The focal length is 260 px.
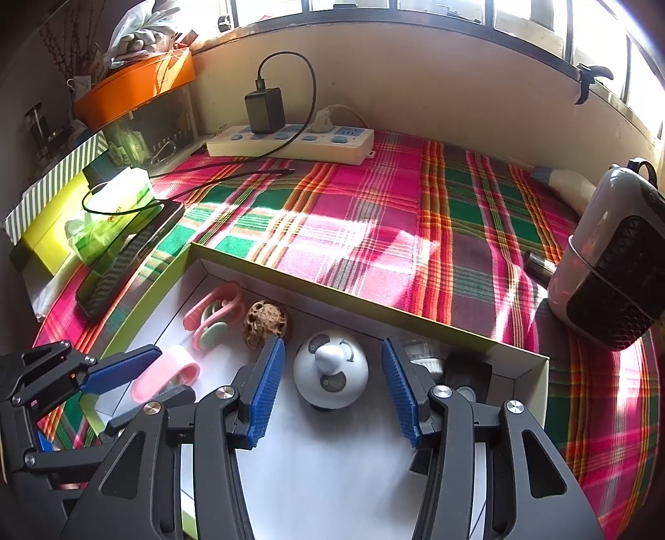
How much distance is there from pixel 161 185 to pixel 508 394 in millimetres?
458

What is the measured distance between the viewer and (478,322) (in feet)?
0.495

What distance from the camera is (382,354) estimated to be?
0.113m

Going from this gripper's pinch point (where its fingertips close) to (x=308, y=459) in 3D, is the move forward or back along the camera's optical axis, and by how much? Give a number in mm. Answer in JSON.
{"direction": "back", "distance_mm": 22}

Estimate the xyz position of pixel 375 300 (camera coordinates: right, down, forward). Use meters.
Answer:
(0.029, 0.014, 0.166)

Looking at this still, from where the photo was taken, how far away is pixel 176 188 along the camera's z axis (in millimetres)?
291

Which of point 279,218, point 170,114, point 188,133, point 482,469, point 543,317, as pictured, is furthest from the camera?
point 188,133

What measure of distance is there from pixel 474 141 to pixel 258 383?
421mm

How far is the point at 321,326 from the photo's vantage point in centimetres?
15.4

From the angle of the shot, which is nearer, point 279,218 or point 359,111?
point 279,218

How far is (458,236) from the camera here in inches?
7.94

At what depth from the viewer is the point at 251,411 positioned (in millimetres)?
71

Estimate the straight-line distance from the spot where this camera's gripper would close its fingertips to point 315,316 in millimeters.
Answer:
32

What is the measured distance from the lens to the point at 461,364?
11.2 cm

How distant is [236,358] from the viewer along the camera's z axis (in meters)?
0.144

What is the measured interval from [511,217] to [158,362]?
33.5 cm

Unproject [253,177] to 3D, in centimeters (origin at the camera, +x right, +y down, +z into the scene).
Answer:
(-9.4, -12.3, 28.4)

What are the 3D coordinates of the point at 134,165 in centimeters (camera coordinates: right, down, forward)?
(-34.7, -20.0, 32.1)

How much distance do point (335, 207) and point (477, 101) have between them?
11.31 inches

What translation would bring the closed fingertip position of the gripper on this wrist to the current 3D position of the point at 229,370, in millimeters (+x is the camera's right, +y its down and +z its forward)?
(-62, 19, 10)

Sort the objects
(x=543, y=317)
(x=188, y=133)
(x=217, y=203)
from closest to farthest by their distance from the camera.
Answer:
(x=543, y=317) < (x=217, y=203) < (x=188, y=133)

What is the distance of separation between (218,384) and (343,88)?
415 millimetres

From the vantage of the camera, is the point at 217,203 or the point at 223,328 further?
the point at 217,203

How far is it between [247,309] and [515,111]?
16.88 inches

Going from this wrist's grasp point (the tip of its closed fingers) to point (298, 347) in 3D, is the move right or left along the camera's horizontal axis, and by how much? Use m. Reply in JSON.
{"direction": "left", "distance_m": 0.020}

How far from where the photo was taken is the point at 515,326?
0.476ft

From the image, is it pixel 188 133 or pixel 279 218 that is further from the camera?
pixel 188 133
